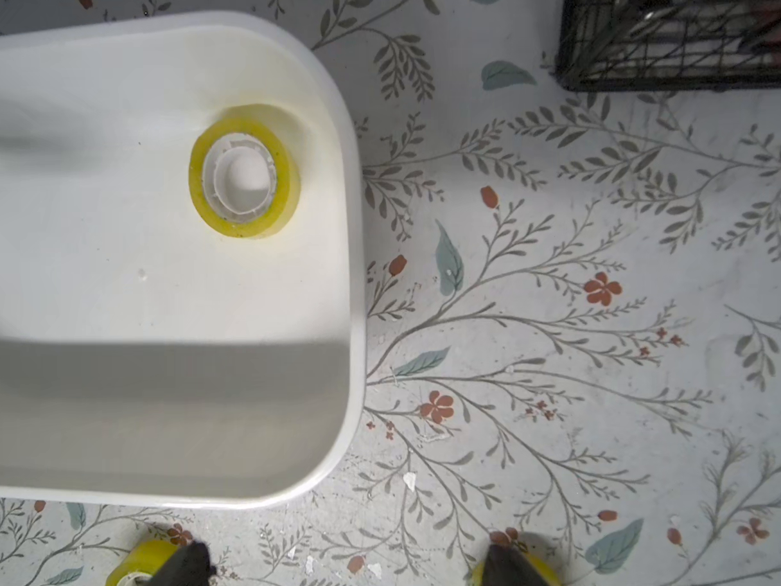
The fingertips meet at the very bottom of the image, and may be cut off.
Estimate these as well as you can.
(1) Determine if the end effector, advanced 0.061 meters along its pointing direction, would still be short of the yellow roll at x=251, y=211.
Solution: Yes.
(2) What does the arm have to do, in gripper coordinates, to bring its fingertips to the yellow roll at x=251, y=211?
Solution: It's 0.049 meters to the left, 0.042 meters up and 0.137 meters forward.
